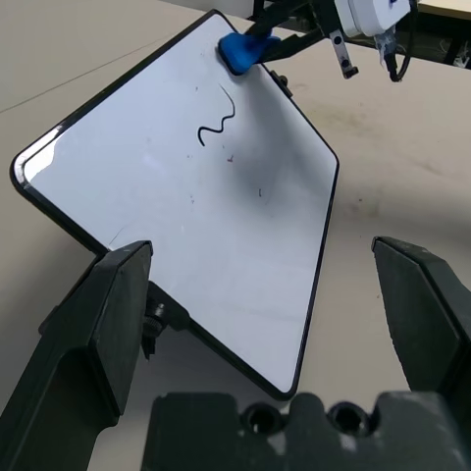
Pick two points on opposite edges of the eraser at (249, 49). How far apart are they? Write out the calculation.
Real size ~ 1.3 cm
Edge pixels: (236, 32), (259, 61)
Size in the image = sqrt((259 - 236)**2 + (61 - 32)**2) = 37 px
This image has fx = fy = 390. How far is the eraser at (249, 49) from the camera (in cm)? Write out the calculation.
Depth = focal length * real size / size in the image = 390 * 1.3 / 37 = 13.7 cm
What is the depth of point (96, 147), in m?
0.083
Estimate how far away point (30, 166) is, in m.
0.071
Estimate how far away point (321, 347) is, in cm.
11.7
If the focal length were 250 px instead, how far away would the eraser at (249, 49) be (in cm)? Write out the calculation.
Depth = focal length * real size / size in the image = 250 * 1.3 / 37 = 8.8 cm
